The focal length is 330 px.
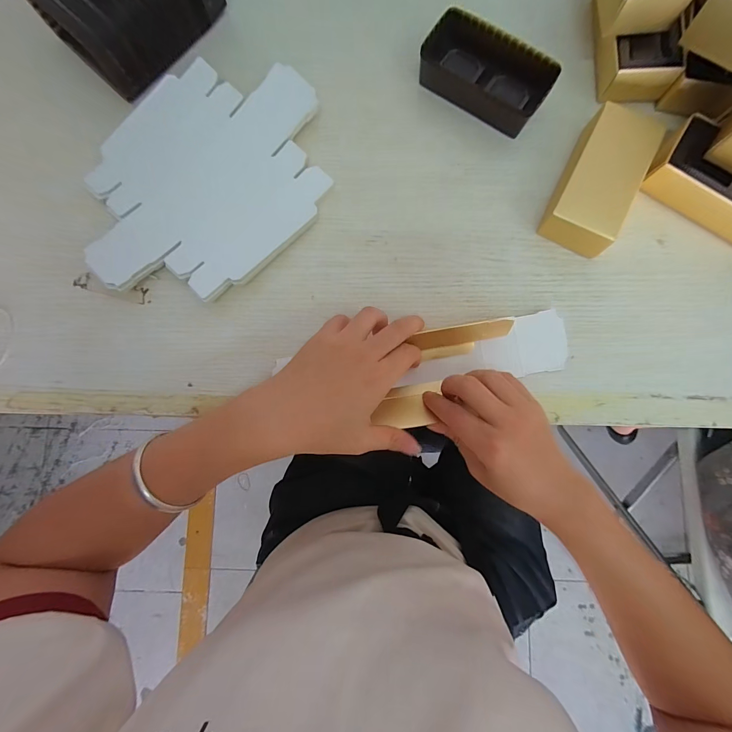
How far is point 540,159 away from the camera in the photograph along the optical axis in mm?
310

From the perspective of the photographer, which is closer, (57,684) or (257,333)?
(57,684)

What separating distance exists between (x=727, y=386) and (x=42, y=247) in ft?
2.03

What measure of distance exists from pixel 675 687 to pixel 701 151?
16.19 inches

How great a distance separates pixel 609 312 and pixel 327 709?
345mm

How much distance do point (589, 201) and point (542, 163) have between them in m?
0.07

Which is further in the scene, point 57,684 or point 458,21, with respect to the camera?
point 458,21

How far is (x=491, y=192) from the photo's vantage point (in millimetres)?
305

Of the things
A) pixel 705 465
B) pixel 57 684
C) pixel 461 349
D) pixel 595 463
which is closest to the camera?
pixel 57 684

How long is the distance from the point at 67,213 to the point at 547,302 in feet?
1.49

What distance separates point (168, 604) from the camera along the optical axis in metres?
0.98

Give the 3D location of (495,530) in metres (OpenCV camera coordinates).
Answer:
(0.172, 0.219, 0.443)

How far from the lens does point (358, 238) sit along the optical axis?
30.4cm

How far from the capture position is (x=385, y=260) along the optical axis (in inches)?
11.88

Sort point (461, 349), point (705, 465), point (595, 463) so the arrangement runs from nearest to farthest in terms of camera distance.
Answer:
point (461, 349) < point (705, 465) < point (595, 463)

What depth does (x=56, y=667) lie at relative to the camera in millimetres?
165

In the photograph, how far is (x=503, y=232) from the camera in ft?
0.99

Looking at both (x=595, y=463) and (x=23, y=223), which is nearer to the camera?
(x=23, y=223)

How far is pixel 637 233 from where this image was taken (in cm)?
29.8

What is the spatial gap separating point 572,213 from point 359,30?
27.1cm

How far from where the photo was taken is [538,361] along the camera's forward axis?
0.942 ft

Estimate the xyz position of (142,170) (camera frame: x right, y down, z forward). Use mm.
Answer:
(-204, -179, 304)

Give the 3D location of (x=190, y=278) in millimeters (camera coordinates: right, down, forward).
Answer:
(-151, -75, 288)
